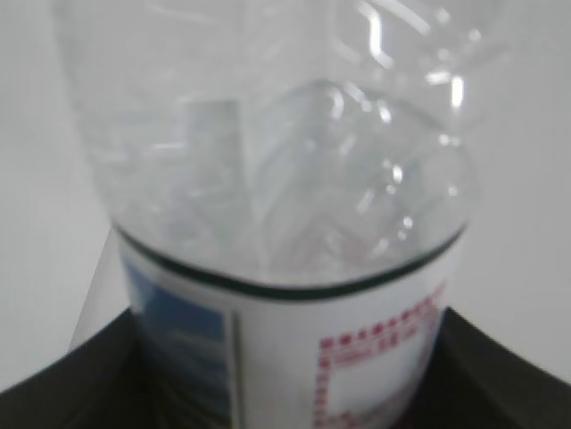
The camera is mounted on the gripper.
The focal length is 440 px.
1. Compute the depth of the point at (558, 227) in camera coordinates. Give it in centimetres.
about 30.6 centimetres
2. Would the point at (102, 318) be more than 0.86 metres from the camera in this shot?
nope
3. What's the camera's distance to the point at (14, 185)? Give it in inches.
about 14.8 inches
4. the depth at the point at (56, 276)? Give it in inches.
about 17.0 inches
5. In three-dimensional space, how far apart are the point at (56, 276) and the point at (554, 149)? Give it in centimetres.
about 45.0 centimetres
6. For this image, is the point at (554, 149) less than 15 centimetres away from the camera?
nope
